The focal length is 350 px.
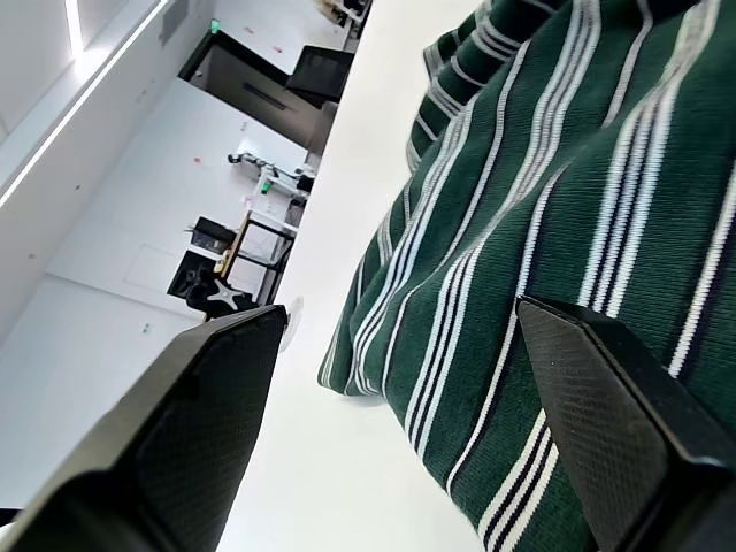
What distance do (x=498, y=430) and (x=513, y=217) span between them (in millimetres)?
71

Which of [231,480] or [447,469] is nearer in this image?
[231,480]

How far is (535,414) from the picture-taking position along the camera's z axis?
0.100 meters

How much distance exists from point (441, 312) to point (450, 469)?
0.055 meters

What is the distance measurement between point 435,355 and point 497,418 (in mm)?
33

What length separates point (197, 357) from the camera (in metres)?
0.063

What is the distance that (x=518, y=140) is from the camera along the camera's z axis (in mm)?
164

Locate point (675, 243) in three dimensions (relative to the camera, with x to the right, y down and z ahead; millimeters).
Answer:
(72, -13, 86)

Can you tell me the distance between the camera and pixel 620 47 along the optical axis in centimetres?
13.7

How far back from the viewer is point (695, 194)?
0.085 metres

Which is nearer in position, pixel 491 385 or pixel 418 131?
pixel 491 385

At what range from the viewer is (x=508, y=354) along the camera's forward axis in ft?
0.366

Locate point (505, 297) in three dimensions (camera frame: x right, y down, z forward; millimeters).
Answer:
(41, 1, 116)

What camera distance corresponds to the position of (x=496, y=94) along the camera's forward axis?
180 mm

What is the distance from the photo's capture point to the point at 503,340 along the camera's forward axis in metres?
0.114

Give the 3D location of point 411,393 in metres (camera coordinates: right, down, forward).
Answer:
(0.011, 0.039, 0.138)

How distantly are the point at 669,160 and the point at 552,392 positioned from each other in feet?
0.224

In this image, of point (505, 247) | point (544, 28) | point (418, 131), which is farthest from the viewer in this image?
point (418, 131)

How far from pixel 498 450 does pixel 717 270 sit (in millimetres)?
71

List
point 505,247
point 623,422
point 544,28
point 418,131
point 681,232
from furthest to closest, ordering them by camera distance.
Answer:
point 418,131 → point 544,28 → point 505,247 → point 681,232 → point 623,422

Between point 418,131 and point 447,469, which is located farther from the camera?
point 418,131

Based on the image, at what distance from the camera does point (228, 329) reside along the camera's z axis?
7.3 cm

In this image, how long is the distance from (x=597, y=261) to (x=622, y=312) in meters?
0.016
